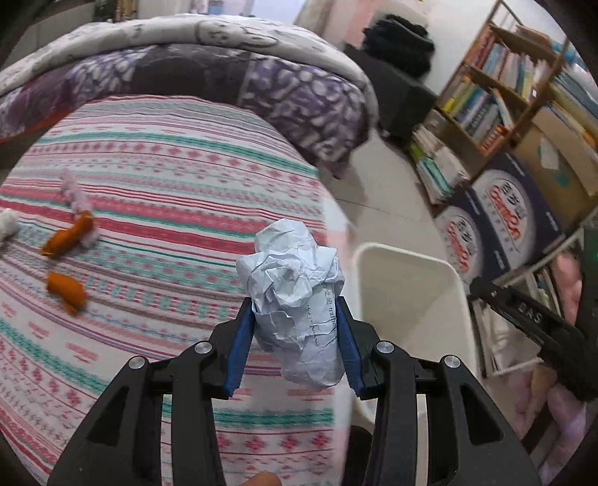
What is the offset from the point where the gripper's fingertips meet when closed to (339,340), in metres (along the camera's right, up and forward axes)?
(0.021, -0.008, -0.031)

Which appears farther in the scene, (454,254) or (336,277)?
(454,254)

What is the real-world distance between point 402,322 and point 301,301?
401mm

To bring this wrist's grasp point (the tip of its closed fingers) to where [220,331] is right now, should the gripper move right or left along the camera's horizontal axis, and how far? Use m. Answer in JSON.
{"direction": "left", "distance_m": 0.030}

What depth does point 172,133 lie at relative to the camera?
0.910 ft

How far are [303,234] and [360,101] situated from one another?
1.612 ft

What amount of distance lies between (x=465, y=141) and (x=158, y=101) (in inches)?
48.82

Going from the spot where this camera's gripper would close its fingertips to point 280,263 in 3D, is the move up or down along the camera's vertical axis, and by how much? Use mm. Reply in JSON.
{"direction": "up", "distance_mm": 27}

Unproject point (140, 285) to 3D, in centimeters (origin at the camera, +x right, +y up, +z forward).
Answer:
(-14.2, -3.5, 17.6)

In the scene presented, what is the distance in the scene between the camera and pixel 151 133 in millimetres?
262

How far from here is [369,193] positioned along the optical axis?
0.800m

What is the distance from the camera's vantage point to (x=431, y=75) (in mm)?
1092

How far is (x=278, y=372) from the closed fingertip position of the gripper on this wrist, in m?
0.087

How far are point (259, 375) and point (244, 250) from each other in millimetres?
121

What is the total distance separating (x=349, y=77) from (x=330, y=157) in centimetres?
22.6

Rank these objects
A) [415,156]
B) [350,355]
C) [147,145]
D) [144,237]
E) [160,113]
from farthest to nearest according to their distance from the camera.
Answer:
[415,156] > [160,113] > [147,145] > [144,237] > [350,355]

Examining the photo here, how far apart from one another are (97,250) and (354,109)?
0.533 metres

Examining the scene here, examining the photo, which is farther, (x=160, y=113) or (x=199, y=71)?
(x=199, y=71)

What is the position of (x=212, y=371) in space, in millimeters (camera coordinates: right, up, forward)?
(-28, -42, 67)

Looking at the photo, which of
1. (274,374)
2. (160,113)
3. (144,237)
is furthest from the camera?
(160,113)

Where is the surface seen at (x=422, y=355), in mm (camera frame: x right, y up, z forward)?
(236, -200, 345)

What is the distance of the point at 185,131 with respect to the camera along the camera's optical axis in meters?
0.289

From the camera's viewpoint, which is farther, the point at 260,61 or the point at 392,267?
the point at 260,61

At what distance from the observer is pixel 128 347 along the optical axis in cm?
14.5

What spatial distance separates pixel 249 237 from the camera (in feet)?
0.777

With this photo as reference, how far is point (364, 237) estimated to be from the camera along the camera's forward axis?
672mm

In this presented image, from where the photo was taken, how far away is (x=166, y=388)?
0.197ft
